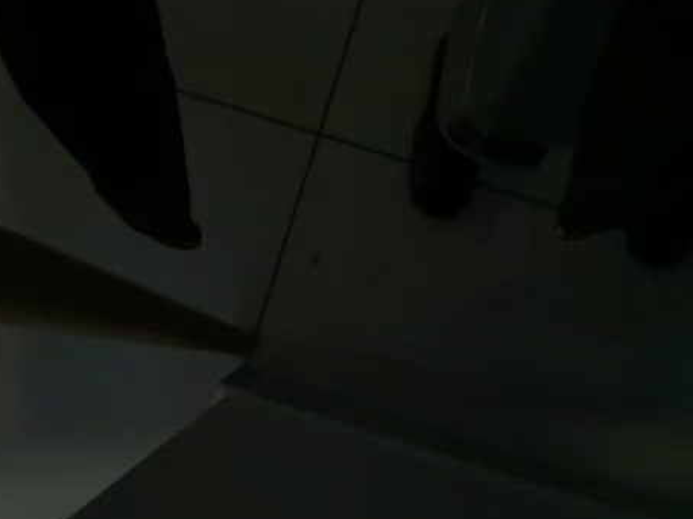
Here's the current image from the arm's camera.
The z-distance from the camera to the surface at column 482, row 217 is 638 millimetres.
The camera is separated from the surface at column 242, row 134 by 653 millimetres.
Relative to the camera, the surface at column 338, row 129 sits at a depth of 647 millimetres.
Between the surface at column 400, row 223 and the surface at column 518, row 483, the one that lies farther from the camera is the surface at column 400, row 223.
